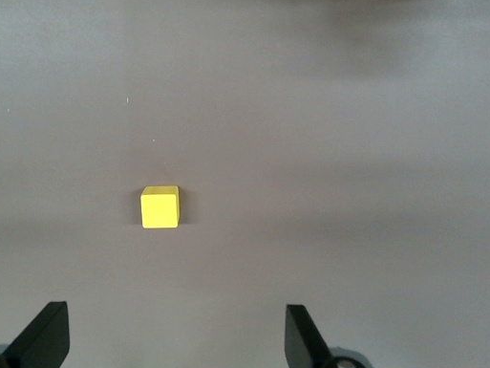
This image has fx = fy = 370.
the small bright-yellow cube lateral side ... left
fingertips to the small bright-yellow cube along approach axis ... 34 centimetres
